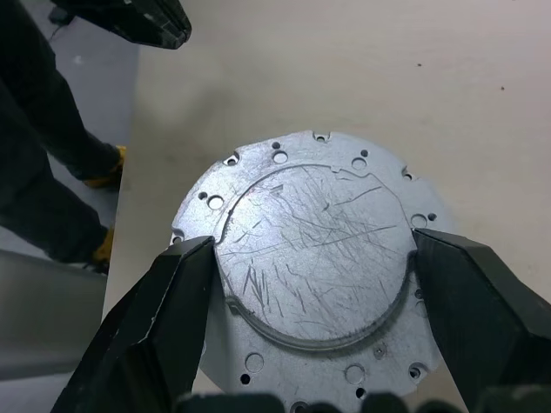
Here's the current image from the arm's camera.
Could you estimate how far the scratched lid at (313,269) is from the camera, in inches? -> approx. 4 inches
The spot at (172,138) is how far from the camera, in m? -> approx. 0.16 meters
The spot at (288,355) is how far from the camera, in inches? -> approx. 3 inches
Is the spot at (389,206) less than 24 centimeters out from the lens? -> yes
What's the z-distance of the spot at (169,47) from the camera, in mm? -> approx. 107 millimeters
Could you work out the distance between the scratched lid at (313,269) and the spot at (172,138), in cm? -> approx. 10 centimeters
